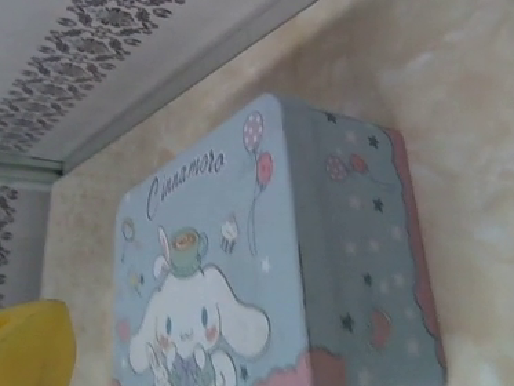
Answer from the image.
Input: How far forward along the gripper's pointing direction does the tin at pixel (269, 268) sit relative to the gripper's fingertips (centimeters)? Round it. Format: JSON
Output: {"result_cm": 9}
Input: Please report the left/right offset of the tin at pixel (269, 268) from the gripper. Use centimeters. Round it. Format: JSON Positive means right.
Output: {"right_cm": -1}
